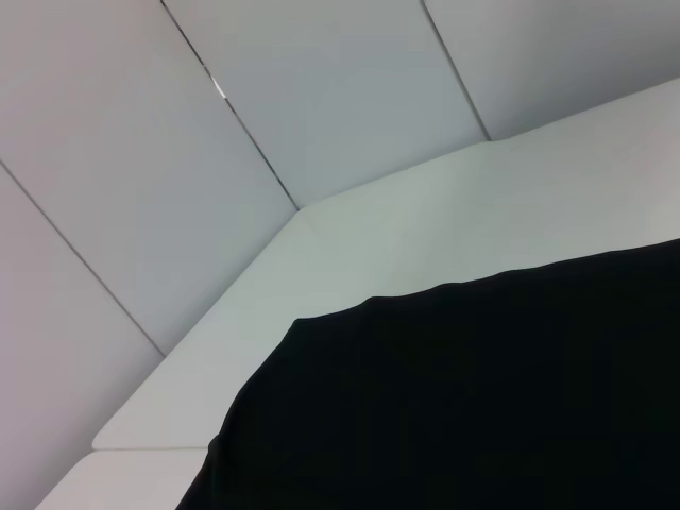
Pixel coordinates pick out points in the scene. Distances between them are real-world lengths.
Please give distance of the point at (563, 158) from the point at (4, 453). 78.6cm
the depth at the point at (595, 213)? 64.2cm
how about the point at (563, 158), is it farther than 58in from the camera No
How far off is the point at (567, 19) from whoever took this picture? 83.9cm
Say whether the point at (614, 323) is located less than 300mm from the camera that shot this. No
